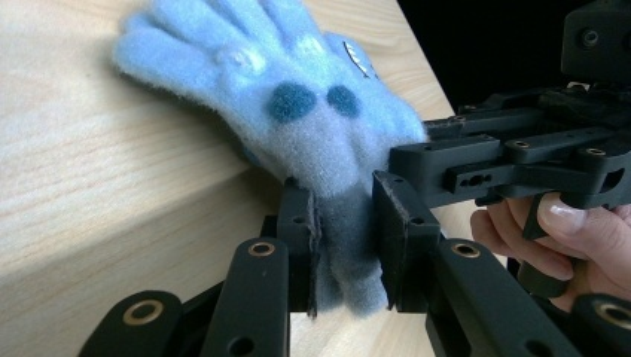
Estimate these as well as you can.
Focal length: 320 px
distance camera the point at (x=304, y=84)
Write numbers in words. Nine centimetres.
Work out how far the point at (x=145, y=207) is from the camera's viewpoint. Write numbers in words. Nine centimetres.
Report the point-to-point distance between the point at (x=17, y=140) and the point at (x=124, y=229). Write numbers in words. Three centimetres.
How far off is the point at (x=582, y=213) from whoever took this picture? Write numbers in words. Thirteen centimetres.
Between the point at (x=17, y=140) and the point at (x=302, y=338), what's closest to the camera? The point at (x=17, y=140).
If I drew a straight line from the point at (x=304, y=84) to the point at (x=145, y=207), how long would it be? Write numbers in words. Six centimetres.
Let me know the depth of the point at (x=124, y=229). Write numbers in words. Eight centimetres.
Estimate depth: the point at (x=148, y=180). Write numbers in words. Nine centimetres.
